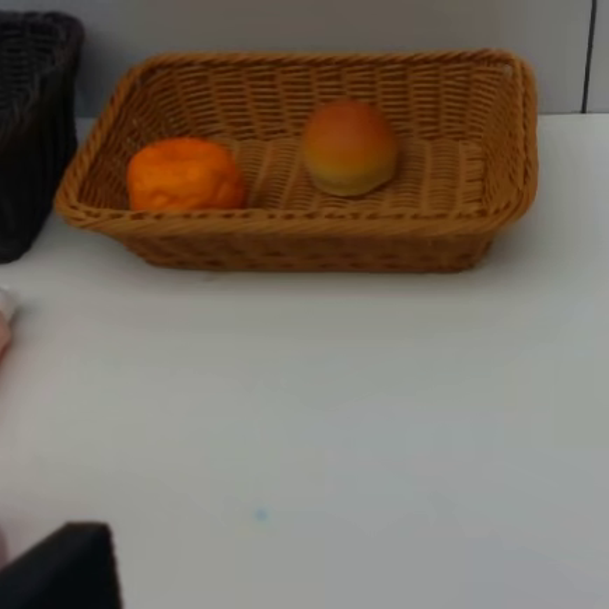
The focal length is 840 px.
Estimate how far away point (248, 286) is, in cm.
54.8
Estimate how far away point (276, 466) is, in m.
0.450
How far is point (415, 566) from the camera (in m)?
0.406
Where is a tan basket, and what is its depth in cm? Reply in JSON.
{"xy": [301, 241], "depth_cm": 51.0}
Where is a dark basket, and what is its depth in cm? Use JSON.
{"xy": [16, 126], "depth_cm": 52.3}
